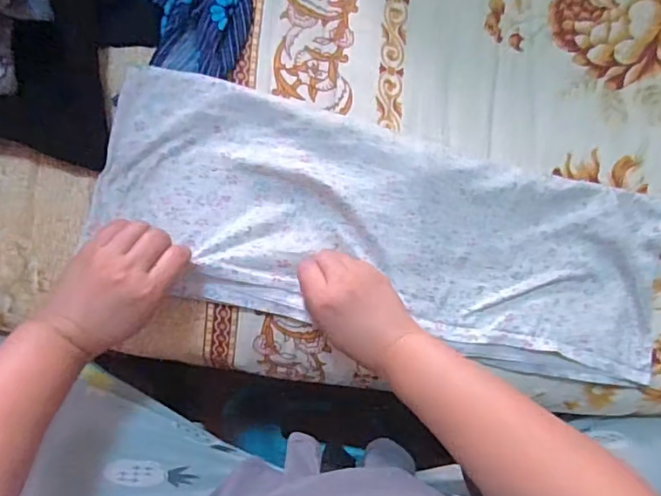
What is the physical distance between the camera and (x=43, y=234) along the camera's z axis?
0.47m

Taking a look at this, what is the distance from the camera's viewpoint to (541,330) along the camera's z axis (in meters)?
0.51

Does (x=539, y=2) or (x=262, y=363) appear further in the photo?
(x=539, y=2)

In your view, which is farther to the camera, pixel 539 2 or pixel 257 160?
pixel 539 2

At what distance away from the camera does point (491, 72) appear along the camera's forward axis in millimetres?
558

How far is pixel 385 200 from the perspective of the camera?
492 millimetres

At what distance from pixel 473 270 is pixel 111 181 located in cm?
33.8

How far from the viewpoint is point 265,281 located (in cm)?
48.1

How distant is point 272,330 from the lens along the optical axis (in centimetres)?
49.4

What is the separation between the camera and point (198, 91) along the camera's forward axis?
1.594 ft

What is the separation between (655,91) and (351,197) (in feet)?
1.16

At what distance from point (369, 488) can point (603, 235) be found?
34.7 cm

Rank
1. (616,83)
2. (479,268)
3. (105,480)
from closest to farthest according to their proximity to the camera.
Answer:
(105,480) < (479,268) < (616,83)

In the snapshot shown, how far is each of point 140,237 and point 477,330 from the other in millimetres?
311

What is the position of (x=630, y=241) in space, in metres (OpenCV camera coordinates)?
(0.296, -0.006, 0.529)

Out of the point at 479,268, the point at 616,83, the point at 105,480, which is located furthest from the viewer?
the point at 616,83

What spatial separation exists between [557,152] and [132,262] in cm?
41.9

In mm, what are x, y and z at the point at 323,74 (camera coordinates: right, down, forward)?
(-6, -161, 526)

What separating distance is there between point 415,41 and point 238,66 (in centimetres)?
17.6

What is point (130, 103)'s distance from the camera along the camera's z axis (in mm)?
480

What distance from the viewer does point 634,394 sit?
20.76 inches

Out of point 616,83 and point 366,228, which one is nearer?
point 366,228

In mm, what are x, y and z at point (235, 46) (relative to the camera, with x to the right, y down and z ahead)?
(-86, -181, 513)
